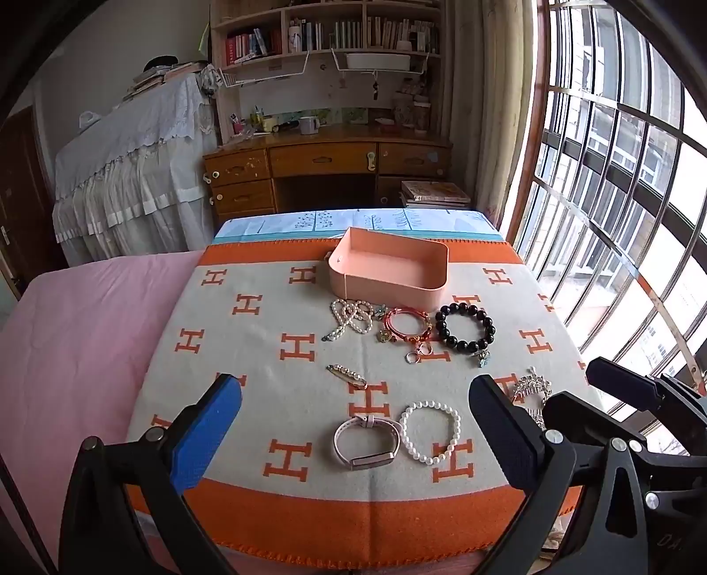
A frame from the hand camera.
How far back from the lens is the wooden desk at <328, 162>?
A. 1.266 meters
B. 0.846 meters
B. 0.846 meters
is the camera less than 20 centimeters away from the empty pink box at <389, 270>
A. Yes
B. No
B. No
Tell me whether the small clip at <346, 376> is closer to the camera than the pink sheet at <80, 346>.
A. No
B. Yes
B. Yes
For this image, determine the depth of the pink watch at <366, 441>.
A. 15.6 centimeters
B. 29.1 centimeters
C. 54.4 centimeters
B. 29.1 centimeters
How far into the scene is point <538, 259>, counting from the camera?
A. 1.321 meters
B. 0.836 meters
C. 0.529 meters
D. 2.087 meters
B. 0.836 meters
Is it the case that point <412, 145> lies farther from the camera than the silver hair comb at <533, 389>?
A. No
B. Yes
B. Yes
